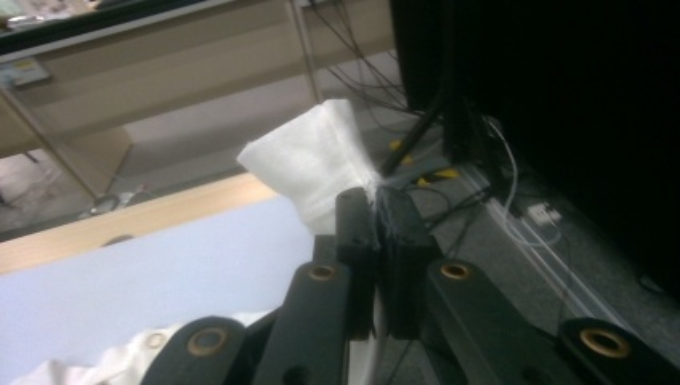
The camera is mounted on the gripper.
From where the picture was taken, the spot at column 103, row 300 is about 33.1 centimeters away.
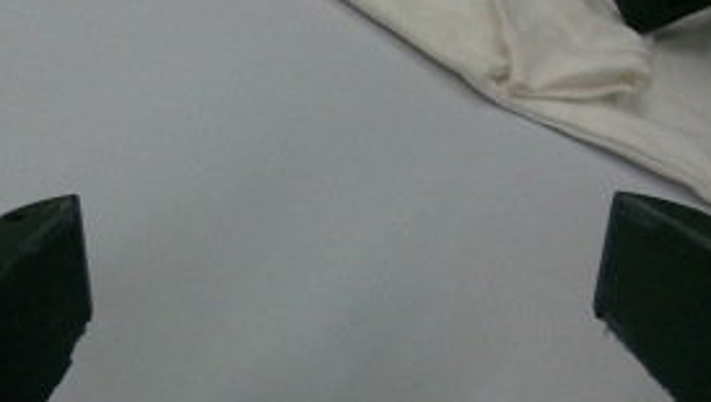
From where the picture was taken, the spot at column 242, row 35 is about 28.6 centimeters away.
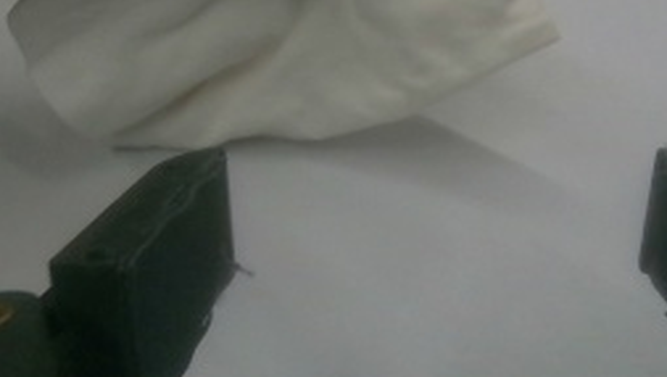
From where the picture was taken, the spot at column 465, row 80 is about 21.0 centimeters away.
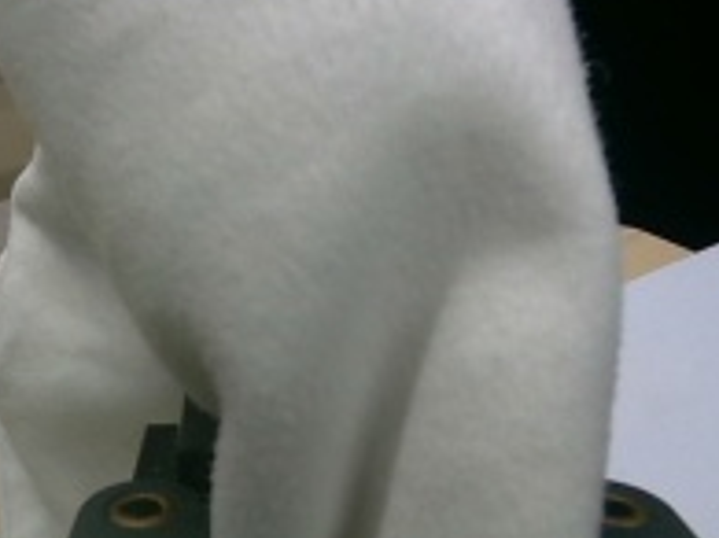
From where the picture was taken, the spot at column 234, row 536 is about 6.8 centimeters away.
